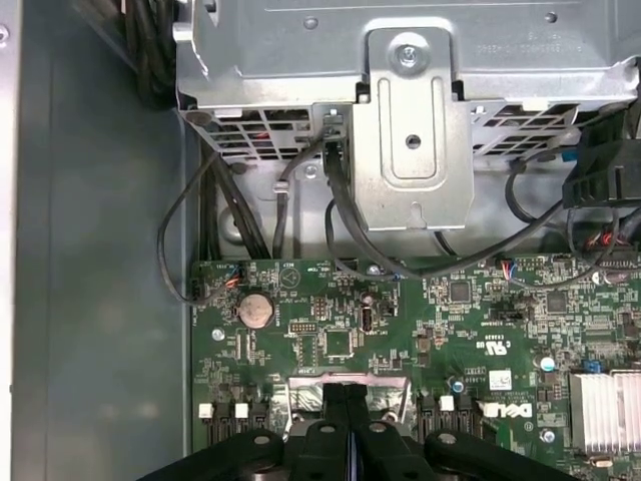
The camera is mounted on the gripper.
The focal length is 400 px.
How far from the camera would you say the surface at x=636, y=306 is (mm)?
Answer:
236 mm or so.
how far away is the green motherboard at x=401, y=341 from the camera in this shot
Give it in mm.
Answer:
The camera is 238 mm from the green motherboard at x=401, y=341.
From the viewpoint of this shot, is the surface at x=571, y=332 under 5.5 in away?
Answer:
No
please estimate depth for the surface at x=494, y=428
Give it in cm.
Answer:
Close to 21.3 cm.
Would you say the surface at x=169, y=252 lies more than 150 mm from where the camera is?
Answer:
Yes
